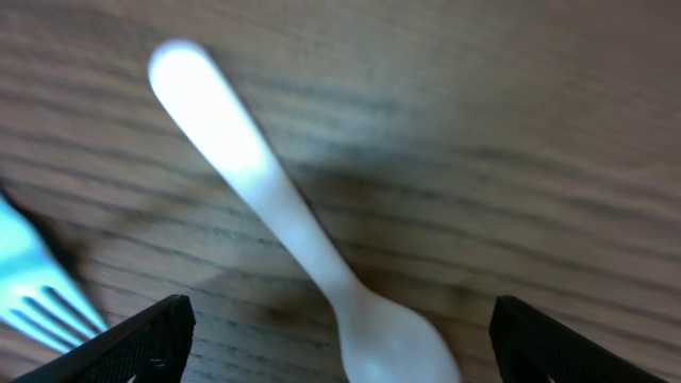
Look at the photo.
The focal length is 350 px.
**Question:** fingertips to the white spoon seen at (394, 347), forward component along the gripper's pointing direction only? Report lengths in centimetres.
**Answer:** Around 1 cm.

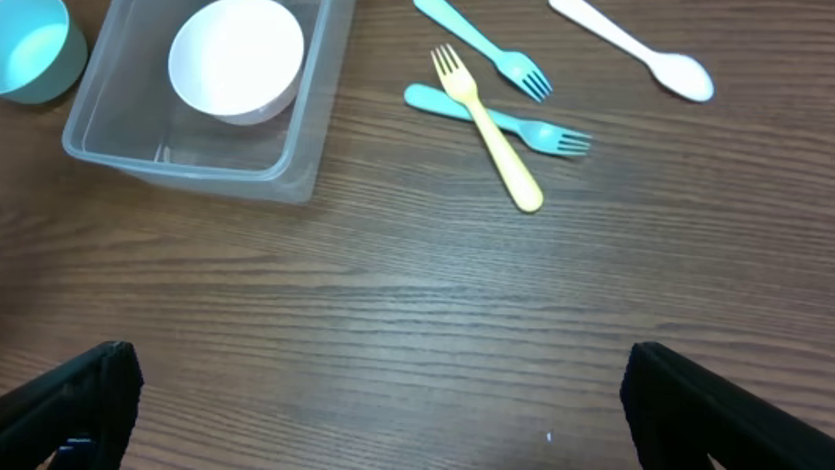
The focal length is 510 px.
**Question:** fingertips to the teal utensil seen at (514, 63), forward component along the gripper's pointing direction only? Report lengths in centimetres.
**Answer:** Around 37 cm.

